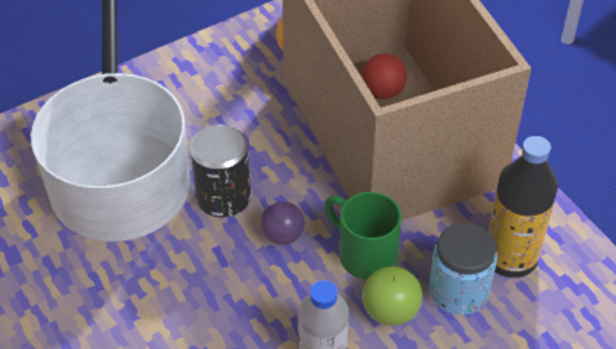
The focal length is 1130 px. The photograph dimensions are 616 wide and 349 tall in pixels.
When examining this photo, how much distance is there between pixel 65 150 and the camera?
1553 millimetres

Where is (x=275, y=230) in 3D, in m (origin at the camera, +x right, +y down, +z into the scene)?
(-0.042, 0.072, 1.428)

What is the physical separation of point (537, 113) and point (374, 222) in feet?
3.837

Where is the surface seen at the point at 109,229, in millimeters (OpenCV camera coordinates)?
(-258, 71, 1450)

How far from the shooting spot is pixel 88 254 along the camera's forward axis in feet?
4.780

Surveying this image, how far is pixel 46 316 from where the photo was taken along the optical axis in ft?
4.578

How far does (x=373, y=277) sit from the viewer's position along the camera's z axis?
136.3cm

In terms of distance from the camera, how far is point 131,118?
156.8 centimetres

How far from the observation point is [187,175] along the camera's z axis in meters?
1.498

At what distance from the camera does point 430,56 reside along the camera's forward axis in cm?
161.5

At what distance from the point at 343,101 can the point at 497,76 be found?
19.0 cm

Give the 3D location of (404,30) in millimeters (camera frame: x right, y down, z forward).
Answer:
(139, -211, 1667)

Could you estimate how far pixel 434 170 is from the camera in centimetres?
143.8

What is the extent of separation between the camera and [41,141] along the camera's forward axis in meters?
1.479
